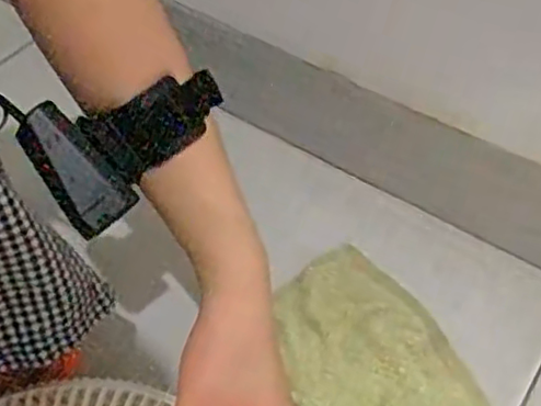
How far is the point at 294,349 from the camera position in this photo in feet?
1.574

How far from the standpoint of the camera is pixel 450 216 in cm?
55.4

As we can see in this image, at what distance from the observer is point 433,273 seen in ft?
1.792

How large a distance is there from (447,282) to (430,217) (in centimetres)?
6.1

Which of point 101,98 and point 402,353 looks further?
point 402,353

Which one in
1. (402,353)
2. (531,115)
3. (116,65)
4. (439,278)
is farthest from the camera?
(439,278)

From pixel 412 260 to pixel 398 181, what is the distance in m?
0.069

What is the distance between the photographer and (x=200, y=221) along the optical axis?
37.4cm

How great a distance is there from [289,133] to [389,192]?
10.9 cm

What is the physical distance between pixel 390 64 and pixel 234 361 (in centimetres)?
22.6

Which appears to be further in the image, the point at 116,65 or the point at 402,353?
the point at 402,353

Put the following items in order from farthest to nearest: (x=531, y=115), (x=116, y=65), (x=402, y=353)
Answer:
(x=402, y=353)
(x=531, y=115)
(x=116, y=65)

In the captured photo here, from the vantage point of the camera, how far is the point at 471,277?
53.8 cm

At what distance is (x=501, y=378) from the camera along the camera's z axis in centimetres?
48.1

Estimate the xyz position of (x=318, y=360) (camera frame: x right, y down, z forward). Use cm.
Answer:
(3.5, 11.3, 48.0)

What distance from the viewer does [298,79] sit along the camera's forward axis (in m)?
0.551

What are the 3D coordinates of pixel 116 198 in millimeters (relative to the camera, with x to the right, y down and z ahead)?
(-79, -3, 356)

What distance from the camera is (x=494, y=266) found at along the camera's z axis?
0.540 m

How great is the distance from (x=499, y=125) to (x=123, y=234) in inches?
12.87

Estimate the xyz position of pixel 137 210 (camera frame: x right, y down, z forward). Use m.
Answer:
(-0.113, 0.006, 0.587)

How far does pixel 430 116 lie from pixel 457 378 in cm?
18.9

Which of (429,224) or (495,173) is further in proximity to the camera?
(429,224)

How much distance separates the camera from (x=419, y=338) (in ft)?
1.605
